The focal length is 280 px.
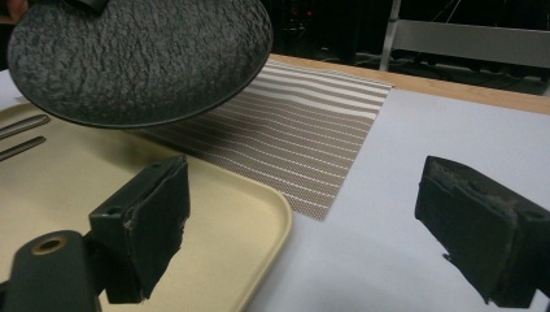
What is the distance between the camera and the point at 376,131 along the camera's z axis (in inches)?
11.35

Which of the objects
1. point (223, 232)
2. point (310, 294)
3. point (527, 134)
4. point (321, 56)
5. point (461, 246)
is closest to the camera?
point (461, 246)

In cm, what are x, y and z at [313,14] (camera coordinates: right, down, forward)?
(25.4, -91.7, 183.5)

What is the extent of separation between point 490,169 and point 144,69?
30.3 centimetres

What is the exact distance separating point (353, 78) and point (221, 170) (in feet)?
0.83

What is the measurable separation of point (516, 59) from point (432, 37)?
1.267 ft

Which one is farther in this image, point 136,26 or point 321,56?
point 321,56

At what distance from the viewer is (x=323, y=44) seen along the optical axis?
1871 millimetres

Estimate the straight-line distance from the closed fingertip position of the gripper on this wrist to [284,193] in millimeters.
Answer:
118

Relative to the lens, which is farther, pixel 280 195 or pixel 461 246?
pixel 280 195

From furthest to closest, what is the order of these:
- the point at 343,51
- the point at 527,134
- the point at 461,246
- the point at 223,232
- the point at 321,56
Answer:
1. the point at 321,56
2. the point at 343,51
3. the point at 527,134
4. the point at 223,232
5. the point at 461,246

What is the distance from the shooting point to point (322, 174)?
24.3 centimetres

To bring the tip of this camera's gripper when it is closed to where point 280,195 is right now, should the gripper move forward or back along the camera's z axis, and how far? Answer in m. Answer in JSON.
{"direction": "forward", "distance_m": 0.095}

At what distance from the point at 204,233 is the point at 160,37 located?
17.4 cm

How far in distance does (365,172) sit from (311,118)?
0.10 meters

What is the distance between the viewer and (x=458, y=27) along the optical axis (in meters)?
1.36

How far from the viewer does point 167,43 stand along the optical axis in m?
0.24

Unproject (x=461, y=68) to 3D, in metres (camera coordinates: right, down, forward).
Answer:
(1.213, -0.566, 1.818)

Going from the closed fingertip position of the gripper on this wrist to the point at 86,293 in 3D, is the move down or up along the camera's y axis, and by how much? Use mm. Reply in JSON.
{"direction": "down", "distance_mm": 17}

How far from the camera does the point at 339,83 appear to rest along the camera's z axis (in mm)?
378

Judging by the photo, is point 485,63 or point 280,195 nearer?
point 280,195

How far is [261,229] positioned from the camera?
7.83 inches

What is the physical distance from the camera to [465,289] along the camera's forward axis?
16.2 centimetres

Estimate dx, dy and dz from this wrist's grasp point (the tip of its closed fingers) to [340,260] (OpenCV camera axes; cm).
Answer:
(3.4, 6.1, 6.8)

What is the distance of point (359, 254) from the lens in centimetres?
18.3

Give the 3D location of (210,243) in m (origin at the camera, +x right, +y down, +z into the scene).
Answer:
(-0.043, 0.060, 0.191)

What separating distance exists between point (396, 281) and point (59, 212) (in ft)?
0.81
